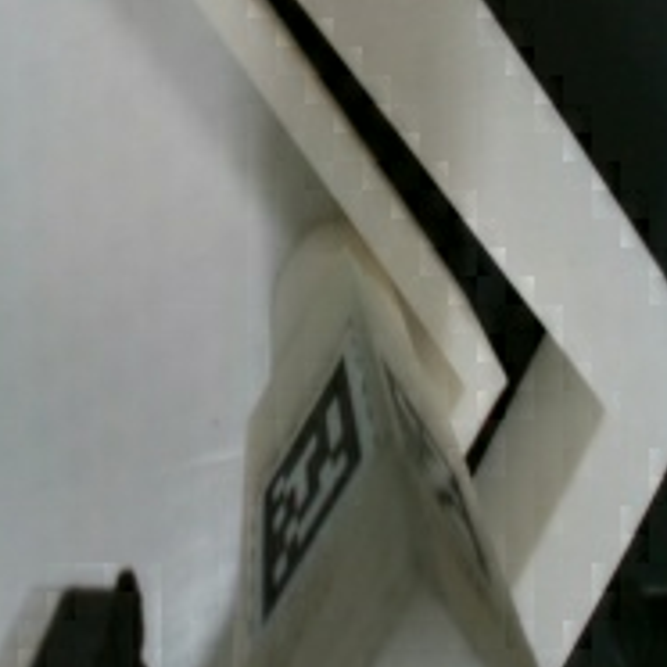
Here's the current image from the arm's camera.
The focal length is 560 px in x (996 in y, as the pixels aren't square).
the leg @ (335, 471) z-depth: 7.9 centimetres
the surface at (611, 378) depth estimate: 12.6 centimetres
depth of the surface at (170, 435): 14.8 centimetres
